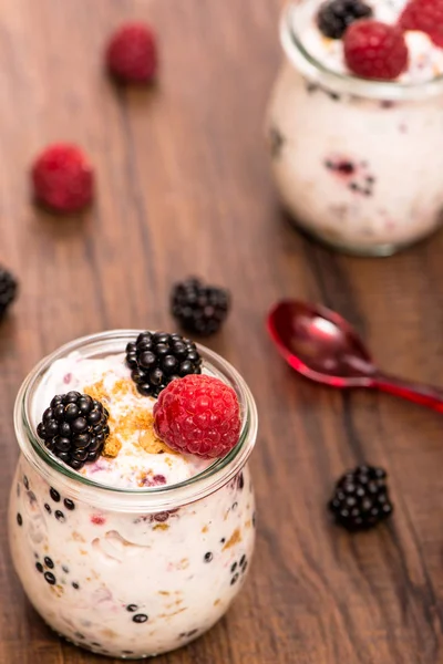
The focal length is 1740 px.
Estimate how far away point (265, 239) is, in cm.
65.2
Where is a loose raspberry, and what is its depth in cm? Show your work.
Pixel: (198, 416)
Edge pixels: (157, 401), (239, 432)
Apparent span = sqrt((239 - 157)**2 + (432 - 401)**2) = 88 px
True span ~ 2.3 cm
Depth = focal length * true span / apparent span = 1740 * 2.3 / 88 = 45.5 cm
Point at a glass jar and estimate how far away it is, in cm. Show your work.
Pixel: (131, 535)
Edge pixels: (51, 355), (179, 645)
Apparent span = sqrt((179 - 51)**2 + (645 - 355)**2) = 317 px
True span ~ 8.6 cm
Depth = focal length * true span / apparent span = 1740 * 8.6 / 317 = 47.2 cm
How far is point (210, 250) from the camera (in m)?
0.64
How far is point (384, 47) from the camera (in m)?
0.58
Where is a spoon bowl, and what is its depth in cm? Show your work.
Pixel: (320, 344)
Edge pixels: (271, 309), (368, 379)
Apparent span = sqrt((368 - 271)**2 + (379 - 309)**2) = 120 px
True span ~ 4.1 cm
Depth = focal length * true span / apparent span = 1740 * 4.1 / 120 = 59.4 cm
